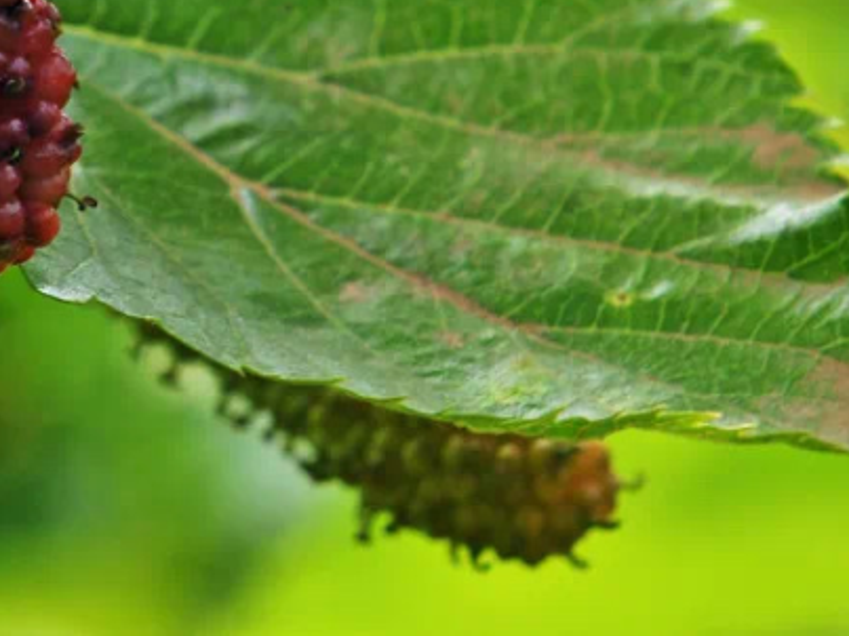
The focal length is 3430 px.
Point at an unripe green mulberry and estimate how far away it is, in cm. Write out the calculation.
Position in the image: (426, 464)
Edge pixels: (144, 338), (611, 527)
Apparent span = √((611 - 144)² + (527 - 338)²) = 504 px
True span ≈ 2.5 cm
Depth = focal length · true span / apparent span = 3430 · 2.5 / 504 = 17.0 cm
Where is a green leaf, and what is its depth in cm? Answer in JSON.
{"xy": [451, 142], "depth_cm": 16.4}
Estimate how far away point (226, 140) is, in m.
0.16
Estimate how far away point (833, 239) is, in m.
0.15
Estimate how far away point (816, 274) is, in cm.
15.3
